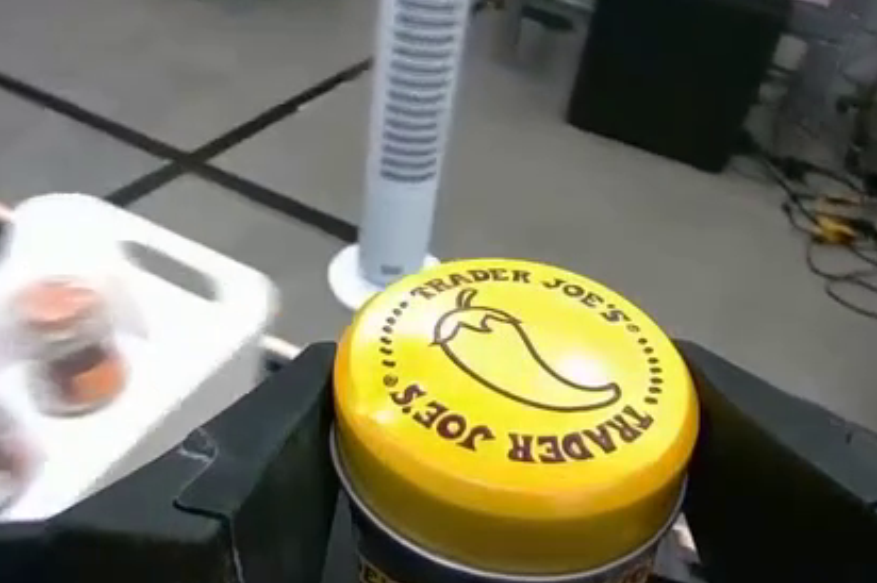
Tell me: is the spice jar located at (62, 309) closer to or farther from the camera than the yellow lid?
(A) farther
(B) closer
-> A
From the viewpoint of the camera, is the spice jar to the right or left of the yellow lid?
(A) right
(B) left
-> B
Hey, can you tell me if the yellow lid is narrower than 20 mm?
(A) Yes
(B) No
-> B
